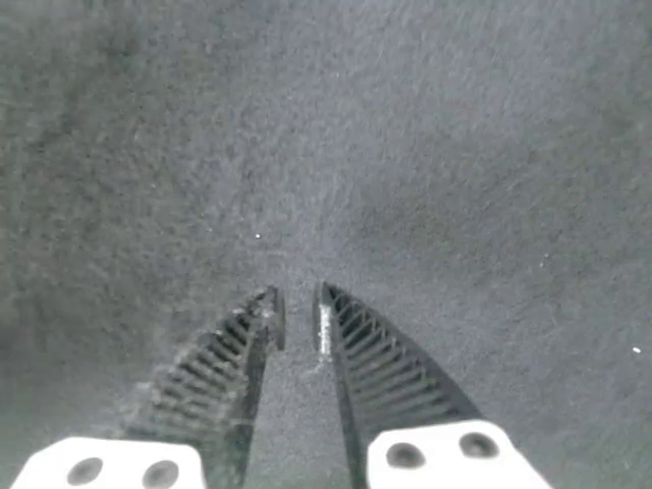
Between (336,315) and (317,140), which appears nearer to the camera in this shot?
(336,315)

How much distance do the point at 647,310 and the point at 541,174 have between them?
0.211 feet

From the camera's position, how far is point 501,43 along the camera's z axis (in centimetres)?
12.9

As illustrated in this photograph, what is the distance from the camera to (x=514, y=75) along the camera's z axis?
0.433 feet

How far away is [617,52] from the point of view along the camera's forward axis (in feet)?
0.426

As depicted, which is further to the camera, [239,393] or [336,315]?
[336,315]

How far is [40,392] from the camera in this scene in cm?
16.9

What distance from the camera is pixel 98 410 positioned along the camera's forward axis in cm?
17.2

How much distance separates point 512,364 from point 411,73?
106 mm

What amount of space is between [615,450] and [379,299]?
0.380ft

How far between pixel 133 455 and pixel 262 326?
43 millimetres

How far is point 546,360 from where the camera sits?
165 millimetres

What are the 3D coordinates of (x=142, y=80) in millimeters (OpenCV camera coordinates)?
(-51, -45, 132)

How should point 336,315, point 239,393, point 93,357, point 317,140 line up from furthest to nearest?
point 93,357, point 317,140, point 336,315, point 239,393

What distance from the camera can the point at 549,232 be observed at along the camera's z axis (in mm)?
148

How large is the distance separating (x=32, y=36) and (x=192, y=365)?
10.3 centimetres

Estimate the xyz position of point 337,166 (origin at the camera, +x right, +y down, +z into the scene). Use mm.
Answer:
(5, -22, 141)

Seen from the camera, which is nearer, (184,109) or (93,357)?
(184,109)

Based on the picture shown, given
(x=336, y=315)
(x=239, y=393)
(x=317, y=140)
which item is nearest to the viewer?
(x=239, y=393)

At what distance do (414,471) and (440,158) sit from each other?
93 millimetres

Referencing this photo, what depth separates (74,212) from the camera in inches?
5.73

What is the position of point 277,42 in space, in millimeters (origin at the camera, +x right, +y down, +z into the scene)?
(-12, -54, 129)

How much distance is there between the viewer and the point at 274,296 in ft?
0.406
